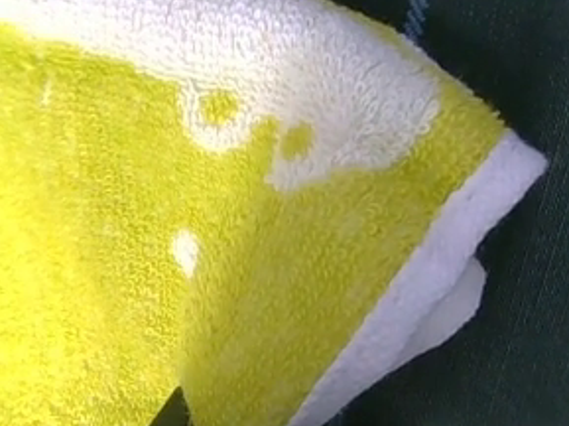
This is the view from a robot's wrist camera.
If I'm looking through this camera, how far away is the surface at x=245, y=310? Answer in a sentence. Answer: In camera coordinates, the surface at x=245, y=310 has a depth of 4.6 inches.
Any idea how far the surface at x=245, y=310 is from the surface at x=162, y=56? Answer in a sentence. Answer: The direct distance between the surface at x=245, y=310 and the surface at x=162, y=56 works out to 1.7 inches.
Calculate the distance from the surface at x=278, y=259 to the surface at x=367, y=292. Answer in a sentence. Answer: Measured in 3D, the distance from the surface at x=278, y=259 to the surface at x=367, y=292 is 0.6 inches.
